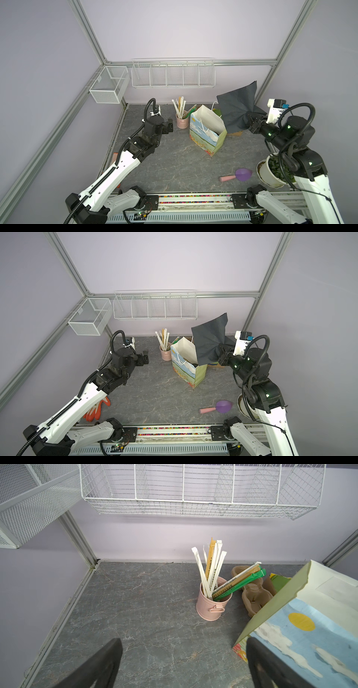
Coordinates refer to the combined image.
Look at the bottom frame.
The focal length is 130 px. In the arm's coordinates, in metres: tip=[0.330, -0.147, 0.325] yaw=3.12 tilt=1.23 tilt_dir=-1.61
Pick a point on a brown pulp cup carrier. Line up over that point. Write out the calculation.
Brown pulp cup carrier: at (251, 597)
Going straight down, the gripper lands at: (174, 687)
Gap right in the picture ≈ 0.277 m
Gap up in the picture ≈ 0.229 m
Picture right, in the arm's axes = (cos(yaw), sin(yaw)) = (cos(3.12), sin(3.12)) = (-1.000, 0.022)
Picture up, in the arm's axes = (-sin(yaw), cos(yaw)) = (-0.022, -1.000)
Move = gap right * picture right + gap up * picture up = 0.277 * (-1.000, 0.022) + 0.229 * (-0.022, -1.000) = (-0.282, -0.223) m
Target = tip + move = (0.330, -0.147) + (-0.282, -0.223) = (0.048, -0.370) m
Length of the move = sqrt((-0.282)^2 + (-0.223)^2) = 0.360 m
Lined up before moving (within 0.02 m)? 0.360 >= 0.02, so no
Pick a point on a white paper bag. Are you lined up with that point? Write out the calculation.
White paper bag: at (310, 638)
Going straight down, the gripper lands at: (174, 687)
Gap right in the picture ≈ 0.197 m
Gap up in the picture ≈ 0.033 m
Picture right, in the arm's axes = (cos(yaw), sin(yaw)) = (cos(3.12), sin(3.12)) = (-1.000, 0.022)
Picture up, in the arm's axes = (-sin(yaw), cos(yaw)) = (-0.022, -1.000)
Move = gap right * picture right + gap up * picture up = 0.197 * (-1.000, 0.022) + 0.033 * (-0.022, -1.000) = (-0.198, -0.029) m
Target = tip + move = (0.330, -0.147) + (-0.198, -0.029) = (0.132, -0.176) m
Length of the move = sqrt((-0.198)^2 + (-0.029)^2) = 0.200 m
Lined up (within 0.02 m)? 0.200 >= 0.02, so no
